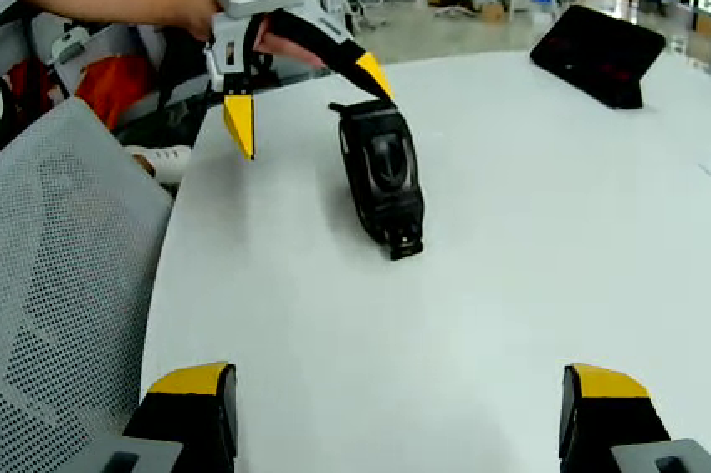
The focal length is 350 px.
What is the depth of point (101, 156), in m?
0.239
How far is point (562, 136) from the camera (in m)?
0.362
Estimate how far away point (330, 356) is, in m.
0.186
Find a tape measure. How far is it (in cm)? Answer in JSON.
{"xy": [382, 174], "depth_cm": 22.6}
